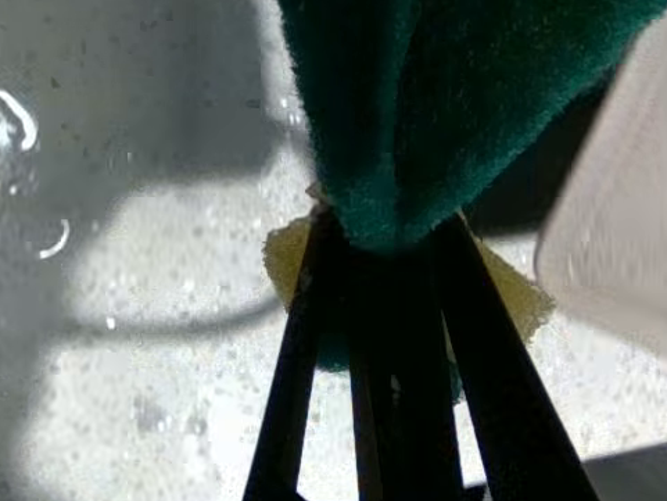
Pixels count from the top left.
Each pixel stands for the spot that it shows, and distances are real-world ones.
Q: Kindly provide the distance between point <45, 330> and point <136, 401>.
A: 1.6 inches
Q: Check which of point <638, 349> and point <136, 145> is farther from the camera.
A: Point <638, 349>
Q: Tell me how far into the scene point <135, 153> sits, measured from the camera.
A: 11.7 inches
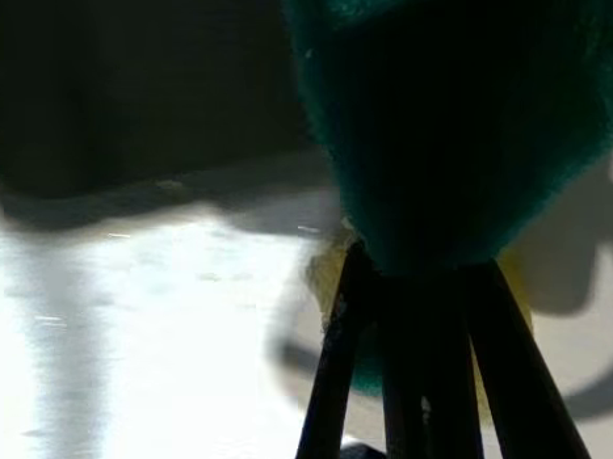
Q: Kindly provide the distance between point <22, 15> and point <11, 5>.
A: 0.1 inches
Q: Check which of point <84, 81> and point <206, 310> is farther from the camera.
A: Point <206, 310>
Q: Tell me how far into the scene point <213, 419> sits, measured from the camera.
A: 9.2 inches
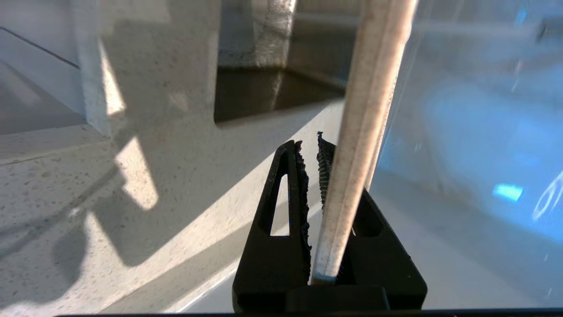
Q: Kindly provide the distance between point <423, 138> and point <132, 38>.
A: 25.3 inches
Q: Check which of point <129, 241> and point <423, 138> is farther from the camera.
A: Point <423, 138>
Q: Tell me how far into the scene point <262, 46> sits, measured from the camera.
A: 23.5 inches
